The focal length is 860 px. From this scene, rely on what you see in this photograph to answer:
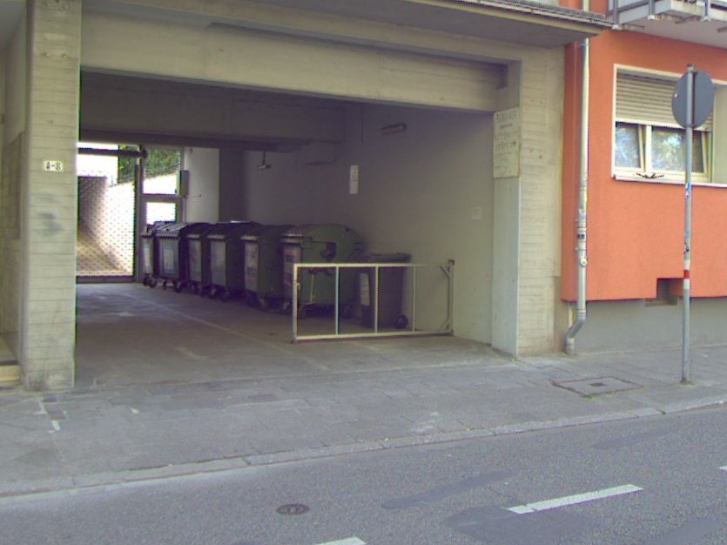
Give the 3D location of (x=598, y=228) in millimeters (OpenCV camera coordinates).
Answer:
(2867, -517, 10266)

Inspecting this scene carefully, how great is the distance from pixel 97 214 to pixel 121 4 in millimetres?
24849

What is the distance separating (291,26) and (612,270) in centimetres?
480

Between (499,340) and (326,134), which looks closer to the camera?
(499,340)

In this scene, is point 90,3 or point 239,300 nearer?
point 90,3

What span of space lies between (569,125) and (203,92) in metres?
6.12

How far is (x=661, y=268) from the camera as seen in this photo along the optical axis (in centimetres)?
1081

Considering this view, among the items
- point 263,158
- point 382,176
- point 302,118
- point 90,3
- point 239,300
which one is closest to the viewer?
point 90,3

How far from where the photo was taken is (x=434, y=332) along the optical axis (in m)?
11.2

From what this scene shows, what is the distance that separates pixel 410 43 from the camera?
372 inches

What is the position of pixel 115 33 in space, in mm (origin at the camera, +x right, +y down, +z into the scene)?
(-2382, -2219, 8359)

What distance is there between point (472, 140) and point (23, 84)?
5.51m

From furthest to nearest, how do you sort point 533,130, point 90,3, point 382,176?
1. point 382,176
2. point 533,130
3. point 90,3

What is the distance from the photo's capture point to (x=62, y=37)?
7.64 m

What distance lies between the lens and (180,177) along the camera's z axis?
21509 millimetres

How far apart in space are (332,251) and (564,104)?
15.4ft

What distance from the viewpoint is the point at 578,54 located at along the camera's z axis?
9873 millimetres

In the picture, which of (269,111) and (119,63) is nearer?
(119,63)

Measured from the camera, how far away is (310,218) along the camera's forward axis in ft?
45.4

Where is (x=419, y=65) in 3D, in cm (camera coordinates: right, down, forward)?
(65, -232, 991)

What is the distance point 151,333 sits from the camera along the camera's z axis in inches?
423

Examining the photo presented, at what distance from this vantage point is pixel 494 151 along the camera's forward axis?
10.3 m

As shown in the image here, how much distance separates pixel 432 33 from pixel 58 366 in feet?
16.5
